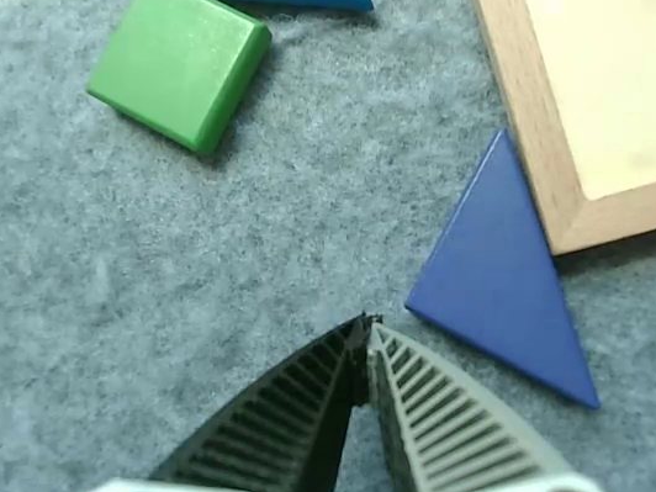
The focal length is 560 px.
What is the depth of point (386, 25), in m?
0.140
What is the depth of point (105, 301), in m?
0.146
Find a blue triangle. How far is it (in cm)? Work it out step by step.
Pixel: (503, 280)
Edges: (413, 312), (554, 266)
Size in the image = √((554 - 413)² + (312 - 266)²) = 148 px
Actual size ≈ 3.3 cm
Distance = focal length · actual size / size in the image = 560 · 3.3 / 148 = 12.5 cm
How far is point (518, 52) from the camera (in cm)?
13.2
